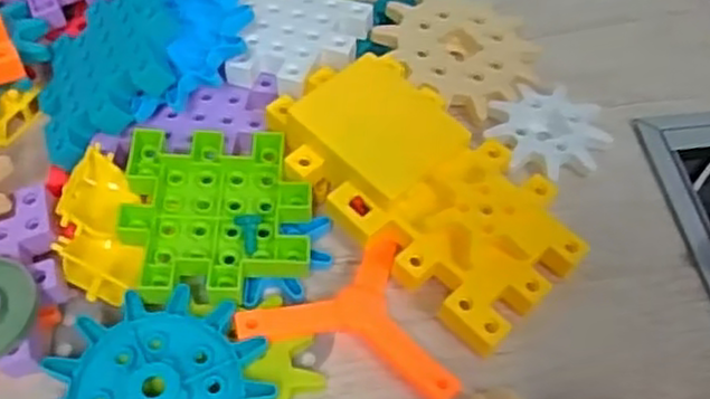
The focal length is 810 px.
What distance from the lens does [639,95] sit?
0.363 meters

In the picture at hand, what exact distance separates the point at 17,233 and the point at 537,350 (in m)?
0.196

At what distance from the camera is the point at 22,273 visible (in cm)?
27.7

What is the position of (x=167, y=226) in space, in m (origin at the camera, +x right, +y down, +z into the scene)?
(-0.071, 0.010, 0.305)

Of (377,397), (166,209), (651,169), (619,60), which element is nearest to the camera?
(377,397)

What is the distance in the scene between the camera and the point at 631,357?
29.3cm

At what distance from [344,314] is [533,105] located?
0.131 m

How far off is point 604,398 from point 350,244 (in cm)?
10.9

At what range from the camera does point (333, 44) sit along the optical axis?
352 millimetres

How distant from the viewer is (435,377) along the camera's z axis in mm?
276

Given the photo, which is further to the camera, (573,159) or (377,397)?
(573,159)

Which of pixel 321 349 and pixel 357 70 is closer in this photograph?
pixel 321 349

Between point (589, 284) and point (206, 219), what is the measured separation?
14.9cm

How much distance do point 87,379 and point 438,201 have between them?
139 millimetres

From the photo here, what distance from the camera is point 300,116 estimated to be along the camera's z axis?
317 mm

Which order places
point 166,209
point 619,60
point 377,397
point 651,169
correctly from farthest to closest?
point 619,60
point 651,169
point 166,209
point 377,397

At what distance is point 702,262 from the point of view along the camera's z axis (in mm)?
311

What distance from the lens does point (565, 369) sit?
29.1 centimetres

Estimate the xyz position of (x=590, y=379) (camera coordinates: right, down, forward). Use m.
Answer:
(0.084, 0.064, 0.288)

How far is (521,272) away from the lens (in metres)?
0.295

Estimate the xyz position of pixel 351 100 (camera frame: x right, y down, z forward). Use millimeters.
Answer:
(-1, -40, 326)

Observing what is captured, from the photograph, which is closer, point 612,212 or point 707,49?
point 612,212

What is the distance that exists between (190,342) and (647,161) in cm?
20.3
